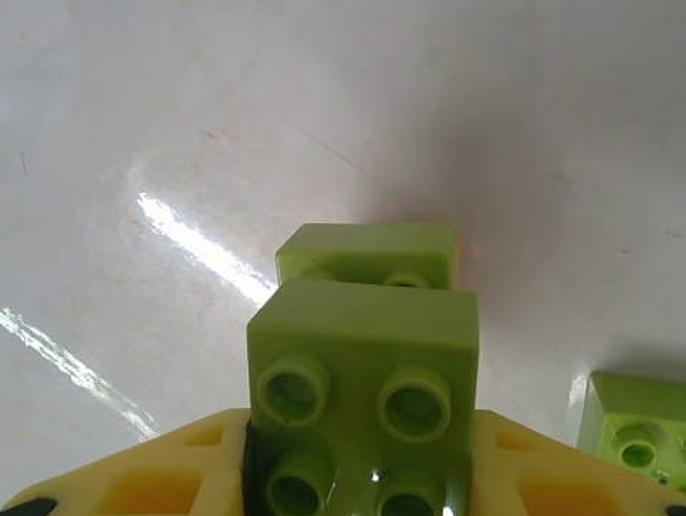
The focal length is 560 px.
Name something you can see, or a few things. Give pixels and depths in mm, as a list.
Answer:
- lime-green rectangular lego brick [367, 388]: 77 mm
- square lime-green brick [655, 435]: 139 mm

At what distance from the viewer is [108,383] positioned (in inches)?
7.79

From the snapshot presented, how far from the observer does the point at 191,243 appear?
0.171 metres

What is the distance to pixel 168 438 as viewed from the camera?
0.081 m

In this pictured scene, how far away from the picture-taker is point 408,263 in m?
0.105

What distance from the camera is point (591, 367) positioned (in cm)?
15.7

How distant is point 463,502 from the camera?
6.7 cm

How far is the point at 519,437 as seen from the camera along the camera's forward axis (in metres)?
0.081

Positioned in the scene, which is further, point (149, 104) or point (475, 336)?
point (149, 104)

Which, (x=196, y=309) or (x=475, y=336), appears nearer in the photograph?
(x=475, y=336)

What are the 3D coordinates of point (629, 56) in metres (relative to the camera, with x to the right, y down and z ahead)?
(0.067, -0.047, 0.128)

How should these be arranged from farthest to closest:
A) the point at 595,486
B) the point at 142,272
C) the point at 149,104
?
1. the point at 142,272
2. the point at 149,104
3. the point at 595,486

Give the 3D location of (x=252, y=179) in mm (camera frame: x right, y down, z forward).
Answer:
(-26, -22, 159)

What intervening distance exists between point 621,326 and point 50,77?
177 mm

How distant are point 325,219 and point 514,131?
0.056 metres

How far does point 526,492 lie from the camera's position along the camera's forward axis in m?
0.071

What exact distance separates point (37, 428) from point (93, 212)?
0.096 meters

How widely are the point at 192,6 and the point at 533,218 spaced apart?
0.348ft
